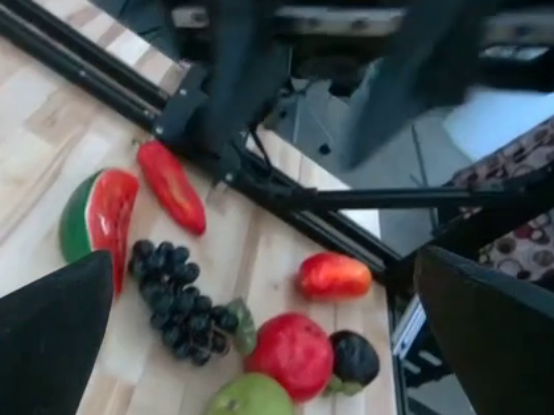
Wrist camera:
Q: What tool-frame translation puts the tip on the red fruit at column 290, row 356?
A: Right: 4.9 centimetres / down: 21.8 centimetres / forward: 22.0 centimetres
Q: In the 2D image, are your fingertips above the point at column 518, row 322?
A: Yes
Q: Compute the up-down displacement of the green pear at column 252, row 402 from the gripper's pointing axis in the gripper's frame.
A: Down: 21.8 centimetres
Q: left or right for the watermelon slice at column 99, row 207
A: Left
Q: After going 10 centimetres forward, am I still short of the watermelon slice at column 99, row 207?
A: Yes
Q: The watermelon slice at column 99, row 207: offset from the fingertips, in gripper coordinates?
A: Left: 12.9 centimetres / down: 9.2 centimetres / forward: 27.3 centimetres
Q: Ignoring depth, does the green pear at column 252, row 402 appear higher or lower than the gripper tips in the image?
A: Lower
